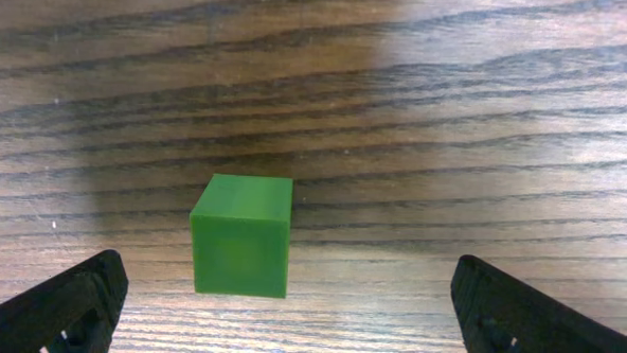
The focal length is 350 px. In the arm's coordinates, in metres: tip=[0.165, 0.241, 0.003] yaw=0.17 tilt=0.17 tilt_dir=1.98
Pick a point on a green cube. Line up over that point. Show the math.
Green cube: at (239, 218)
Going straight down, the gripper lands at: (287, 272)
Gap right in the picture ≈ -0.012 m
Gap up in the picture ≈ 0.019 m
Picture right, in the arm's axes = (cos(yaw), sin(yaw)) = (cos(0.17), sin(0.17)) = (0.986, 0.169)
Picture up, in the arm's axes = (-sin(yaw), cos(yaw)) = (-0.169, 0.986)
Move = gap right × picture right + gap up × picture up = -0.012 × (0.986, 0.169) + 0.019 × (-0.169, 0.986) = (-0.015, 0.017) m
Target = tip + move = (0.165, 0.241) + (-0.015, 0.017) = (0.150, 0.258) m
Distance to move = √((-0.015)² + 0.017²) = 0.023 m
Already lined up (within 0.02 m)? 0.023 ≥ 0.02, so no
